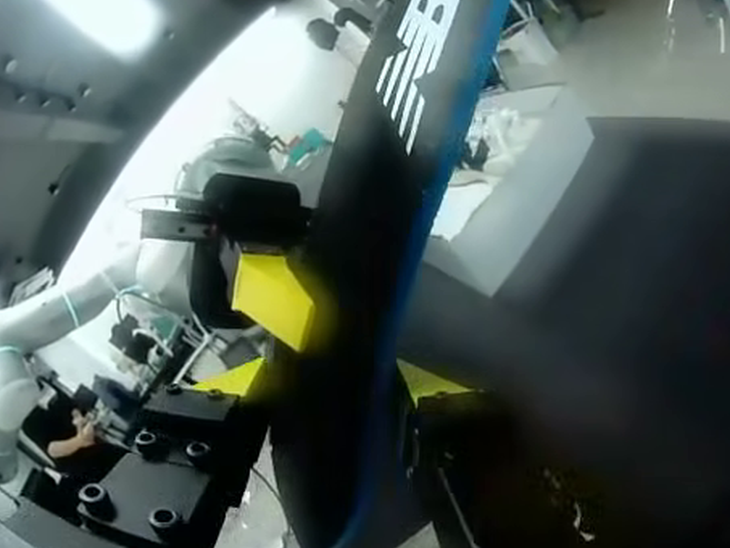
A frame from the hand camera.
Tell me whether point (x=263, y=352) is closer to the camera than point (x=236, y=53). Yep.
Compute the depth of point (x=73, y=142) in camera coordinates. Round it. In this image, the depth of point (x=73, y=142) is roughly 3.1m.
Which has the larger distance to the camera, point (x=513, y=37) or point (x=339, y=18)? Given point (x=513, y=37) and point (x=339, y=18), the farther one from the lens is point (x=339, y=18).
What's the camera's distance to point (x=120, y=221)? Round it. From where the picture was taken, point (x=120, y=221) is about 1.7m away.
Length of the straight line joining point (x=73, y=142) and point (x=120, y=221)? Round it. The distance from point (x=73, y=142) to point (x=120, y=221) is 3.2m.
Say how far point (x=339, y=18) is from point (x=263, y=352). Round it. The segment joining point (x=339, y=18) and point (x=263, y=352) has a length of 4.5m.
